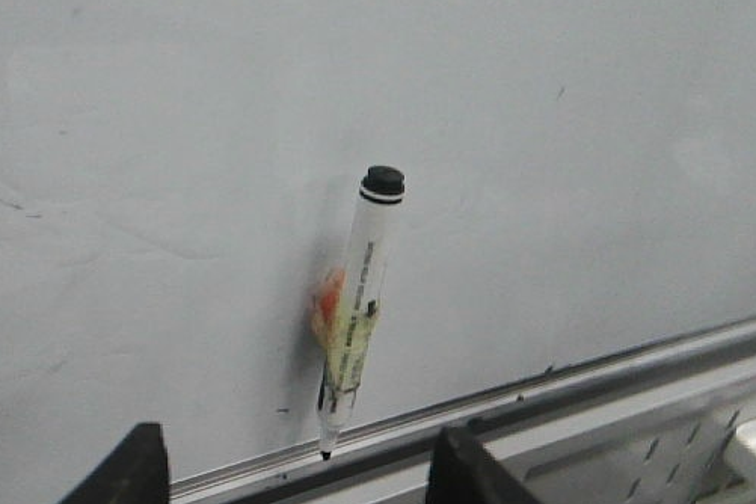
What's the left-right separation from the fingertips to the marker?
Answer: Right: 0.019 m.
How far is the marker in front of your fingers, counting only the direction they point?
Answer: 0.153 m.
